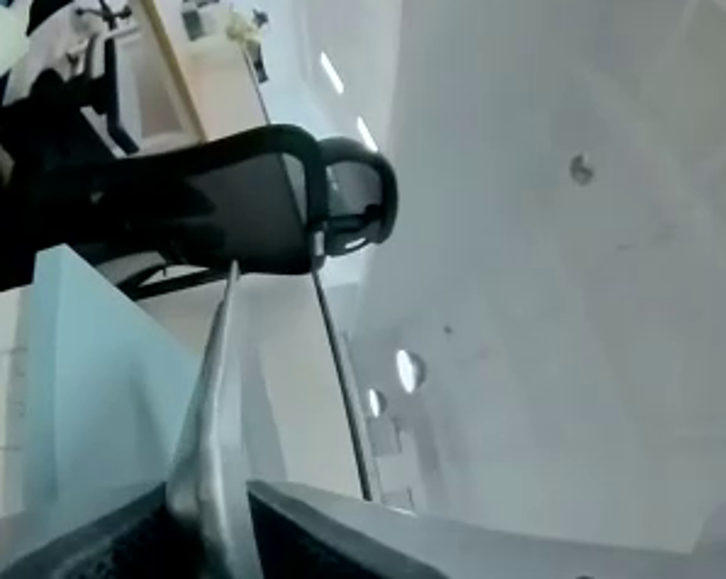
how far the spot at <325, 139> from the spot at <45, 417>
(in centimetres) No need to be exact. About 64 cm
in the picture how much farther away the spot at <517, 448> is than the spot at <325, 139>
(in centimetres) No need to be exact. About 362 cm
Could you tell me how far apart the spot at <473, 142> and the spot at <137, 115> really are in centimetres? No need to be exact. About 331 cm
